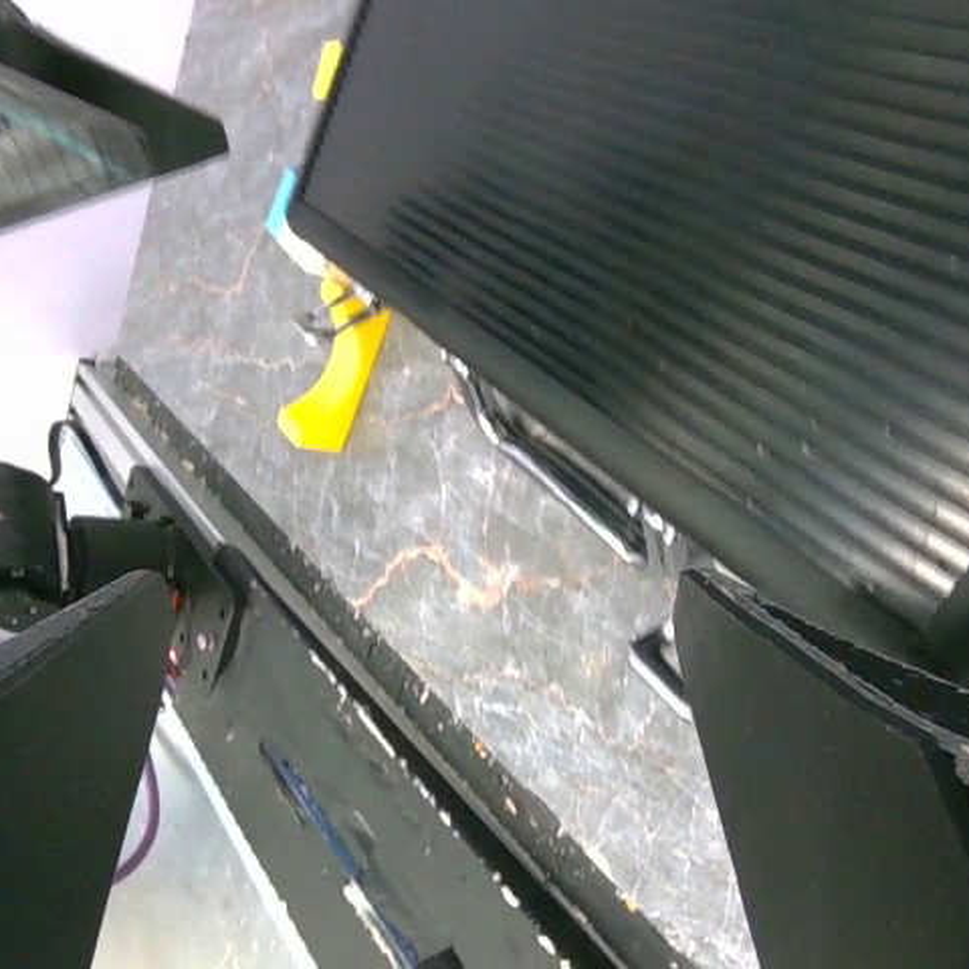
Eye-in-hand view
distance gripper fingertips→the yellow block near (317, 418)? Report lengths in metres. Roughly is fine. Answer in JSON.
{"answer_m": 0.27}
